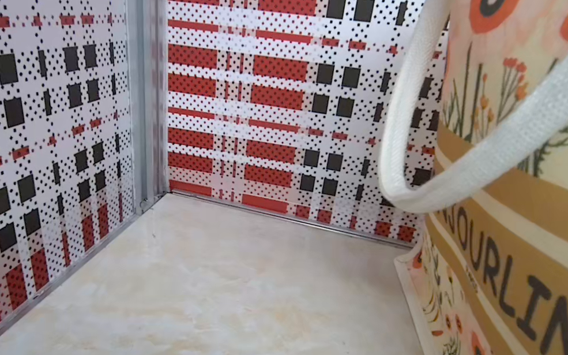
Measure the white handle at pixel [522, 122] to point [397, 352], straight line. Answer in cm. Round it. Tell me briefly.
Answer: About 23 cm apart.
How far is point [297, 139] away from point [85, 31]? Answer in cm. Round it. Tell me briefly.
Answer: Looks like 27 cm.
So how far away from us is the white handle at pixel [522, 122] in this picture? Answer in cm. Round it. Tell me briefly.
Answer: 15 cm or so.
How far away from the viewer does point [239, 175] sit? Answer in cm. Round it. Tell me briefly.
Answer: About 55 cm.
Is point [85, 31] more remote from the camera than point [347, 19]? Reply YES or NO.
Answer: NO.
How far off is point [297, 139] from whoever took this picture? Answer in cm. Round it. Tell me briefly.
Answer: Approximately 52 cm.
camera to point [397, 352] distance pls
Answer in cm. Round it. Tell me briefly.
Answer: It's 32 cm away.
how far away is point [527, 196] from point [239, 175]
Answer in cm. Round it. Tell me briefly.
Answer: Best guess: 41 cm.
